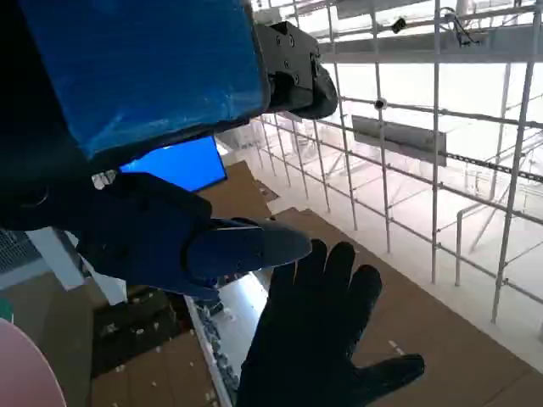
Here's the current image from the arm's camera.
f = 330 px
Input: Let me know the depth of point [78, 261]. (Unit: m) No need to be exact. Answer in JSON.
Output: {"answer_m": 1.04}
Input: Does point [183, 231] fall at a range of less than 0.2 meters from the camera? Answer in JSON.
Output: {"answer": true}
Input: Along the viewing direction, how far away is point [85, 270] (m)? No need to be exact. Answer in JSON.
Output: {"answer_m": 1.05}
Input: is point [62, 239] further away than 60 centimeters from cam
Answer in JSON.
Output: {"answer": true}
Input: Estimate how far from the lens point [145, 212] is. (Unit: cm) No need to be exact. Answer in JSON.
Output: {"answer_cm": 9}
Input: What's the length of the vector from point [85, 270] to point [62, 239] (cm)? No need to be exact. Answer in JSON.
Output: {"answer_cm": 13}
